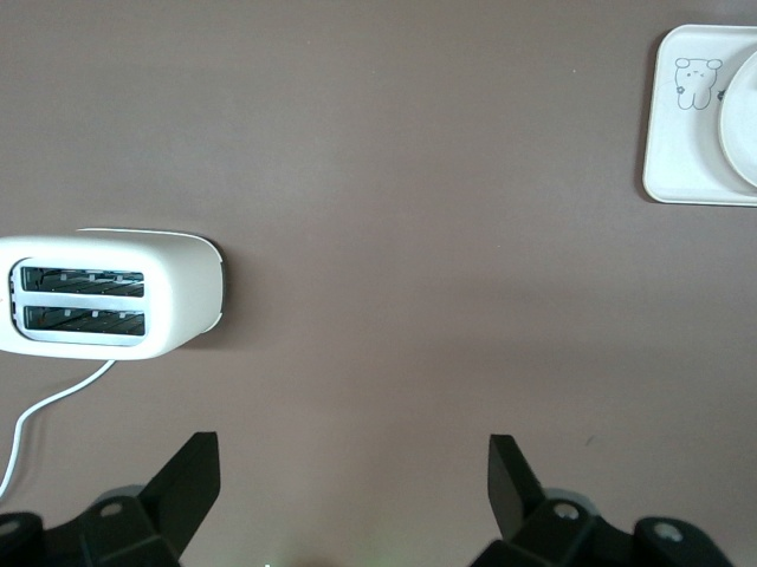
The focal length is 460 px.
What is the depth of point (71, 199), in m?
0.612
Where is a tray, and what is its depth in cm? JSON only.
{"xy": [681, 130], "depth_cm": 59.8}
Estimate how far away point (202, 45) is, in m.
0.585
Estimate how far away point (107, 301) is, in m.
0.510
